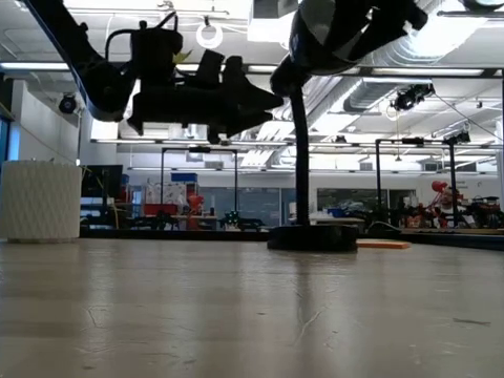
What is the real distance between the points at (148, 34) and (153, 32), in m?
0.008
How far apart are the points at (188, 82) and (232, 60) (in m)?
0.086
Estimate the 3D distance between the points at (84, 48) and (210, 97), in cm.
18.1
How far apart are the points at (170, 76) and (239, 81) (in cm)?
14.0
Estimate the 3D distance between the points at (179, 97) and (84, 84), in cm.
12.5
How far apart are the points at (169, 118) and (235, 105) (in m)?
0.103
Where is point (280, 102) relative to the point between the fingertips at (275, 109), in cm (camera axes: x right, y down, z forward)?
0.2, -0.4, -2.7
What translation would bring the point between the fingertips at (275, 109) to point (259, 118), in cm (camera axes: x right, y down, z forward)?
-2.1, 0.9, 1.9
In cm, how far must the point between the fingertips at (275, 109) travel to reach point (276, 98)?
3.1
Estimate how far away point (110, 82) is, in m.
0.449
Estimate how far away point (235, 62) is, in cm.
42.9
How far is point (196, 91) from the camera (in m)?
0.486
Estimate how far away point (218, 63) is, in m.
0.504
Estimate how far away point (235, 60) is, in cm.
43.0
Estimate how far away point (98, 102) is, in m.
0.447
